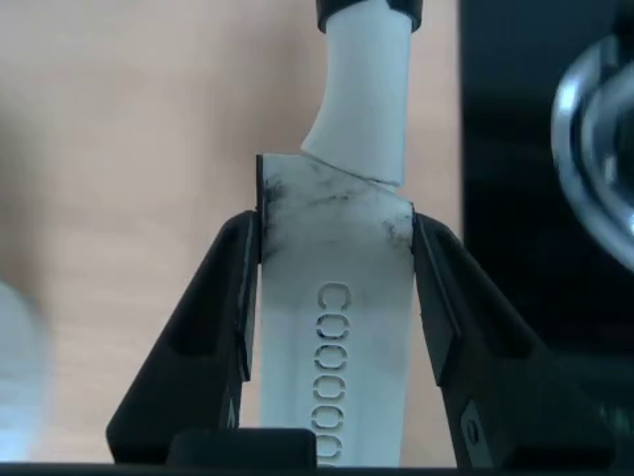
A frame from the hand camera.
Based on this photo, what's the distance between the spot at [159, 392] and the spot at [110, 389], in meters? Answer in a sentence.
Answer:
From the spot at [159, 392] to the spot at [110, 389] it is 0.262 m.
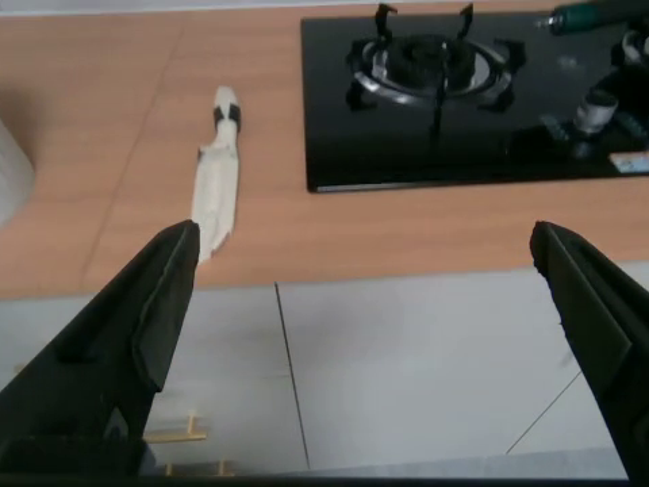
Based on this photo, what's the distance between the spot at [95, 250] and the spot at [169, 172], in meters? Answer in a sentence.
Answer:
From the spot at [95, 250] to the spot at [169, 172] it is 0.109 m.
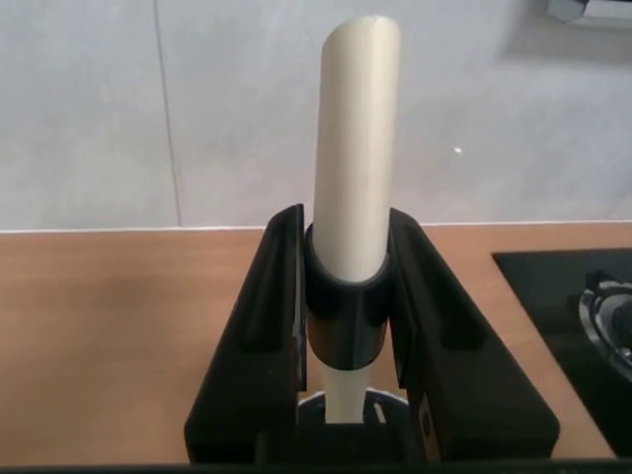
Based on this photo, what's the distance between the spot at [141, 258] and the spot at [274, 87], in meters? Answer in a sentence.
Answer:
From the spot at [141, 258] to the spot at [274, 87] it is 0.303 m.
